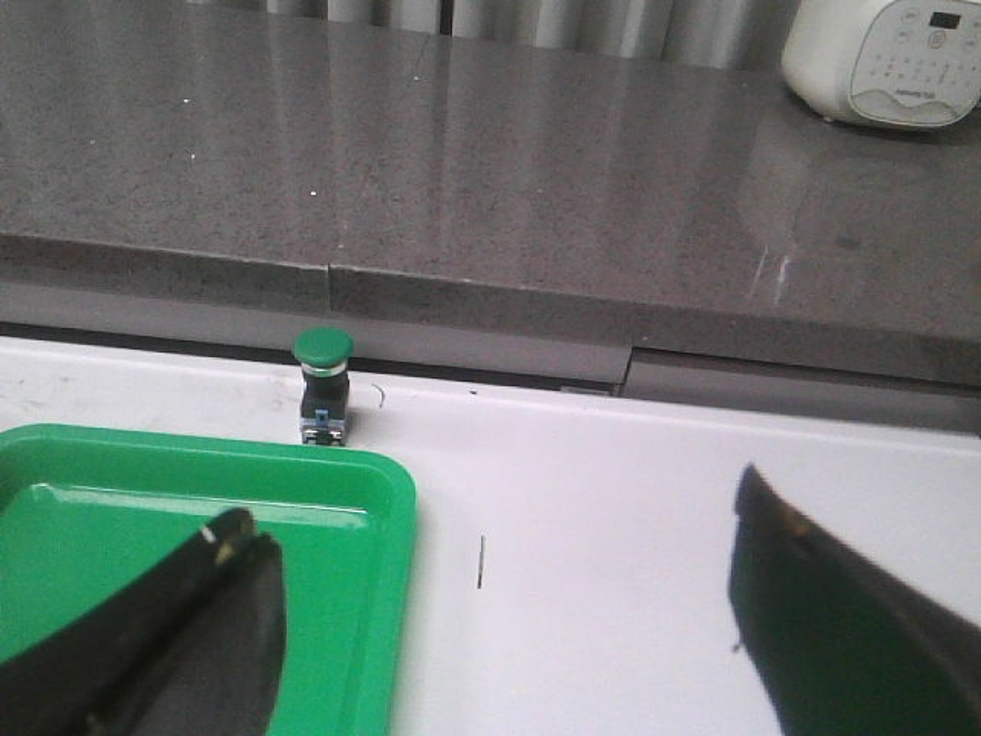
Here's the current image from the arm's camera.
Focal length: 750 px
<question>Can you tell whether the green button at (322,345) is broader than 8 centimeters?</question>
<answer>No</answer>
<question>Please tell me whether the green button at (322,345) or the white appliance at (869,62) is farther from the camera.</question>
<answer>It would be the white appliance.</answer>
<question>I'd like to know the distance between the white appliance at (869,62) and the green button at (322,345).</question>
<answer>It comes to 670 millimeters.</answer>
